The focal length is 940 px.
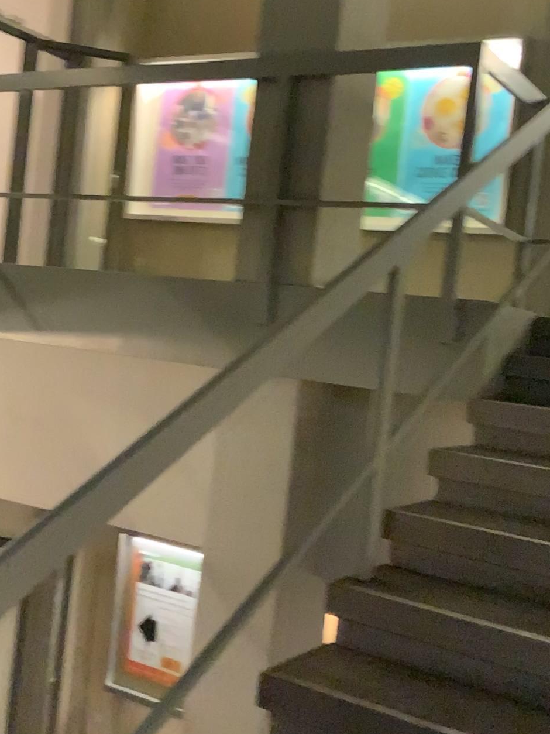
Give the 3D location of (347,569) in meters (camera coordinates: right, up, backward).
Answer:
(0.29, -0.82, -3.77)

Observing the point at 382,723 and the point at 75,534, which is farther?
the point at 382,723

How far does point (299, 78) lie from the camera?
3.62 m

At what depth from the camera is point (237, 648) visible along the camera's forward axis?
3.63 meters

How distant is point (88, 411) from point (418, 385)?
1927mm

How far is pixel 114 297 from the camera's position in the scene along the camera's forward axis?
4172mm

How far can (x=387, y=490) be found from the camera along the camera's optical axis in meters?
3.69

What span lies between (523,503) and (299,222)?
155 cm

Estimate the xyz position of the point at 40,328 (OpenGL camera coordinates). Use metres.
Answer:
(-1.05, 0.17, -4.28)

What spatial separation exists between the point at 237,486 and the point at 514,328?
1259mm

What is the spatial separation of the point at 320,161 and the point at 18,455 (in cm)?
229

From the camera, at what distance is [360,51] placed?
3557 mm

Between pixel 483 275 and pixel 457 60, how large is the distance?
80 cm

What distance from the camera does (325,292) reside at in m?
2.26

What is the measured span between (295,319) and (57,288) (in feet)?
8.28

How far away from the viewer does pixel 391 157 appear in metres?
3.77

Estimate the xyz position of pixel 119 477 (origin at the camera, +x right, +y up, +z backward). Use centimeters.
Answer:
(-27, -19, -163)

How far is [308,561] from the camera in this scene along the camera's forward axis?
3.74 metres

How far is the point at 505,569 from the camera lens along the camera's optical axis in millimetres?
2482
